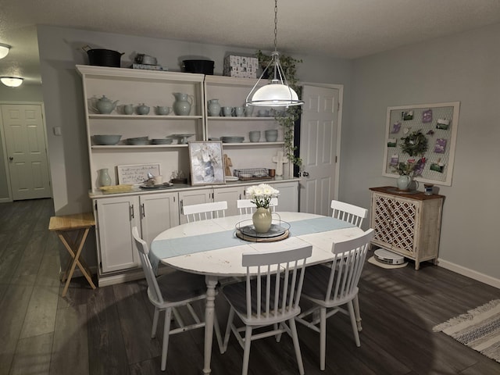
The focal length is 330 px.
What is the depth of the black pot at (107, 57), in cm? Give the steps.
Edges: (86, 51), (123, 54)
Physical size ≈ 35.1 cm
Apparent size = √((123 - 86)² + (54 - 51)²) = 37 px
Distance = focal length · physical size / apparent size = 330 · 35.1 / 37 = 313.1 cm
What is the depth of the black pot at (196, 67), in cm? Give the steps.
Edges: (182, 65), (214, 67)
Physical size ≈ 34.7 cm
Apparent size = √((214 - 182)² + (67 - 65)²) = 32 px
Distance = focal length · physical size / apparent size = 330 · 34.7 / 32 = 357.8 cm
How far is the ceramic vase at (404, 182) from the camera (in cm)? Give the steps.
Edges: (403, 175), (403, 190)
Physical size ≈ 17.9 cm
Apparent size = 190 - 175 = 15 px
Distance = focal length · physical size / apparent size = 330 · 17.9 / 15 = 393.8 cm
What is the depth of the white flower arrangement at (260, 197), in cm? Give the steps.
Edges: (245, 194), (279, 194)
Physical size ≈ 24.2 cm
Apparent size = 279 - 245 = 34 px
Distance = focal length · physical size / apparent size = 330 · 24.2 / 34 = 234.9 cm
